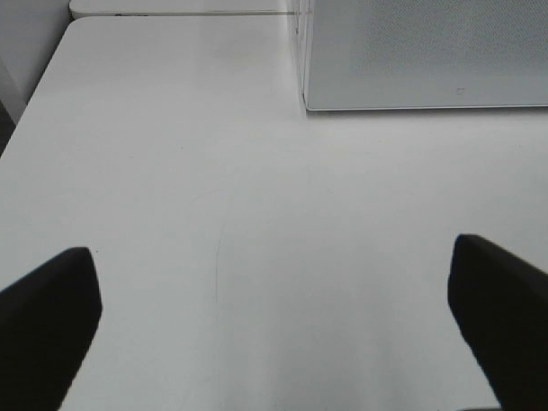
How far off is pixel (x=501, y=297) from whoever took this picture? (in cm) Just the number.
9.9
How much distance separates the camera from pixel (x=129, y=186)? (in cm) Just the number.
46.9
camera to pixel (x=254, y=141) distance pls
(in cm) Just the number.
50.8
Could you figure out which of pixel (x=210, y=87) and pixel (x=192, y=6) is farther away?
pixel (x=192, y=6)
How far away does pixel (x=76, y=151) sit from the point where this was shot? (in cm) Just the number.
50.2
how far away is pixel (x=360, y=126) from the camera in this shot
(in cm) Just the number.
52.2
